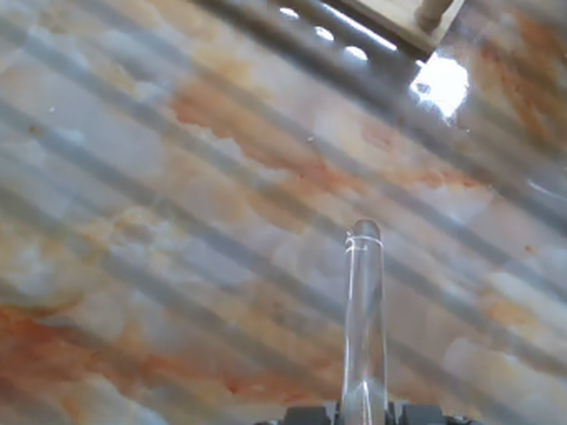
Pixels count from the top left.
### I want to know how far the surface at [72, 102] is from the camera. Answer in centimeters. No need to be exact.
The camera is 44 cm from the surface at [72, 102].

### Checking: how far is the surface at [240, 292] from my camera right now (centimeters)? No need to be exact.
Close to 42 cm.

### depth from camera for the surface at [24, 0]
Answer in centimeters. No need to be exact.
Roughly 45 cm from the viewpoint.

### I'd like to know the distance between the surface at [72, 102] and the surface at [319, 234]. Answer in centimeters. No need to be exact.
roughly 16 cm

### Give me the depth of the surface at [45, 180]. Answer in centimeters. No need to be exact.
Maybe 43 cm.

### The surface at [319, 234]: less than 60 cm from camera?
yes

